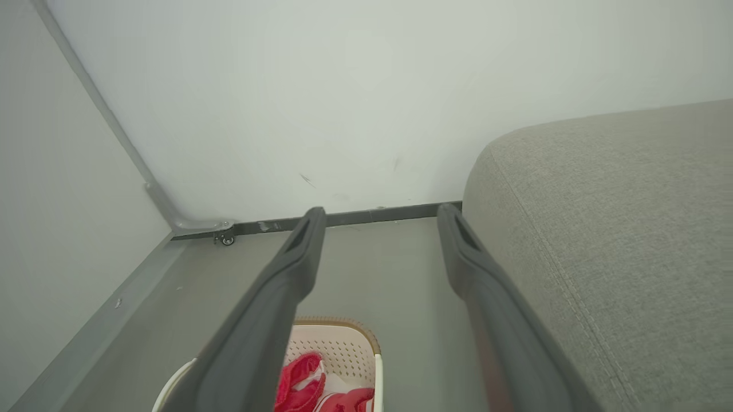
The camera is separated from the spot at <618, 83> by 58.7 cm.
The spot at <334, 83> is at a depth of 66.9 cm.
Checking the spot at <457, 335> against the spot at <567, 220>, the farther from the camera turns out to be the spot at <457, 335>.
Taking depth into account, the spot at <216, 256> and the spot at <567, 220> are 96.2 cm apart.
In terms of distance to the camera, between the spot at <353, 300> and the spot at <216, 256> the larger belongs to the spot at <216, 256>.
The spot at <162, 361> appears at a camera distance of 65.7 cm.
